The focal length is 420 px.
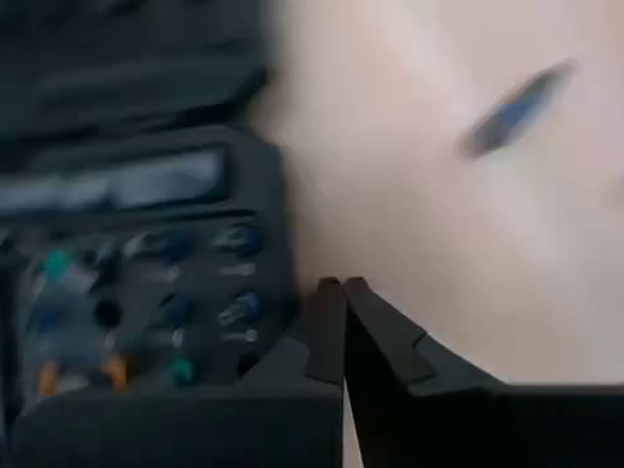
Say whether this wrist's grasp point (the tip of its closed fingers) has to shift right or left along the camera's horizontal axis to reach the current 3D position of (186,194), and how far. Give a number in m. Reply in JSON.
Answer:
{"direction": "left", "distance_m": 0.038}

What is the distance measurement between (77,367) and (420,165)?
9.7 centimetres

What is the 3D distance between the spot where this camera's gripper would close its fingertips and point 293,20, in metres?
0.076

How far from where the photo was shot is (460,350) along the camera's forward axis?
0.105m

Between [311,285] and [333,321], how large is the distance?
3.0 cm

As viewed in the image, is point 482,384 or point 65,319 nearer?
point 482,384

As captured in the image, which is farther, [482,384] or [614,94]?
[614,94]

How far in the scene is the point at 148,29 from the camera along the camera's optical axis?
0.337 feet

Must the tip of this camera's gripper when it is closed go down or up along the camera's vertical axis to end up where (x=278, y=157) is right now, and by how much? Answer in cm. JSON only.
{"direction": "up", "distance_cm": 3.7}

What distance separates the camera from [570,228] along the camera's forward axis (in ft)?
0.329

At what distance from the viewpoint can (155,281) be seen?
0.100 metres

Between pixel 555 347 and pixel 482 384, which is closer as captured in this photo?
pixel 482 384

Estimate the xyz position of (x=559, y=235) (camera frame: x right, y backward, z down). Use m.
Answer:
(0.059, -0.101, 0.000)

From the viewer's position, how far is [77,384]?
100 mm

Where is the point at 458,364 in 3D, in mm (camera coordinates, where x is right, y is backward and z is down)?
(23, -65, 20)

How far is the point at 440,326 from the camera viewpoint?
10.5 cm

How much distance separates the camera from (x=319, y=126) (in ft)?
0.357

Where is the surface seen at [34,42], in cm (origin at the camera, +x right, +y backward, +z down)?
(-7.1, -10.6, -4.9)

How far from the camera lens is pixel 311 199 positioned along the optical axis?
0.359ft

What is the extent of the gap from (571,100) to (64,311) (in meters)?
0.132

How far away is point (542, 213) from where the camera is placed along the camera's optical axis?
0.331ft

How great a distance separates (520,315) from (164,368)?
0.086 meters

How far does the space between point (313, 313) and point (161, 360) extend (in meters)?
0.041

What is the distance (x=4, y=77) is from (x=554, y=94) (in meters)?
0.137

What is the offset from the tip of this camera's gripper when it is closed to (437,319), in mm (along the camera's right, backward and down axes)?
(22, 4, 2)
